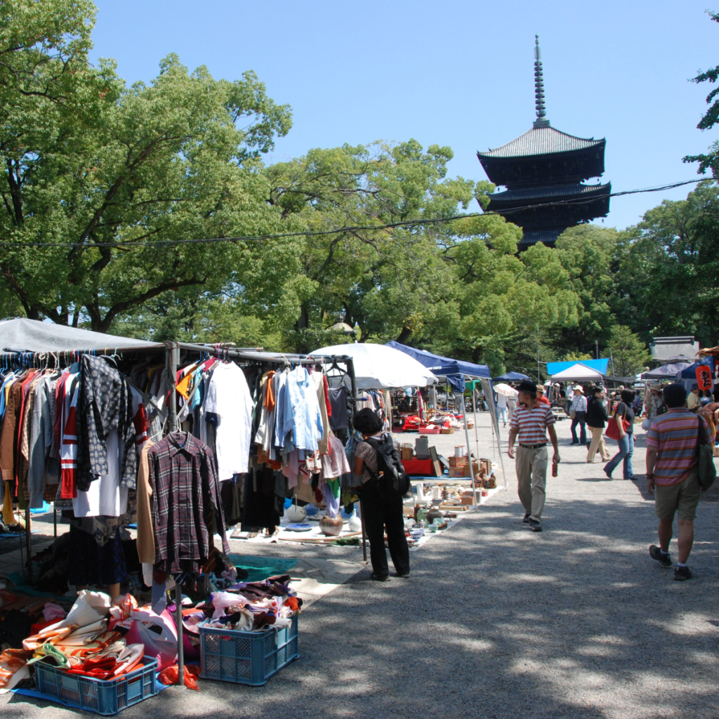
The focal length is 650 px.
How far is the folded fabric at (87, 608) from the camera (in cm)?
425.8
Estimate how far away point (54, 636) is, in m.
4.086
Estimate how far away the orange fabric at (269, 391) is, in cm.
573.4
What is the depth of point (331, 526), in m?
7.914
